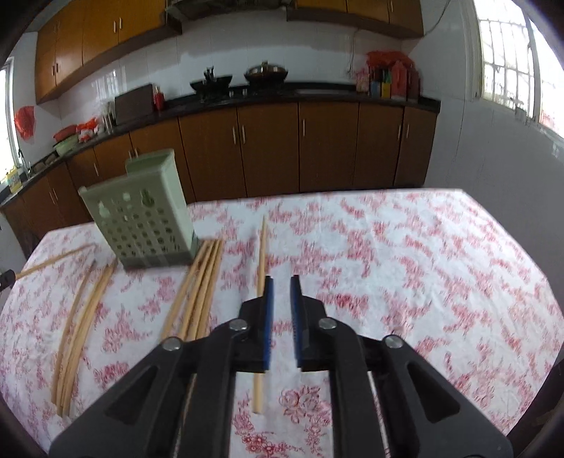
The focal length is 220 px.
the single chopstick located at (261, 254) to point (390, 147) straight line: 1.54 metres
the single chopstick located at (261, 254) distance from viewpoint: 0.29 metres
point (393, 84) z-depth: 1.30 metres
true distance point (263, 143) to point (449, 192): 1.13 metres
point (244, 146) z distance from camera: 1.30 metres
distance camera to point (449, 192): 0.43 metres
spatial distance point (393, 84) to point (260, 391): 1.98 metres
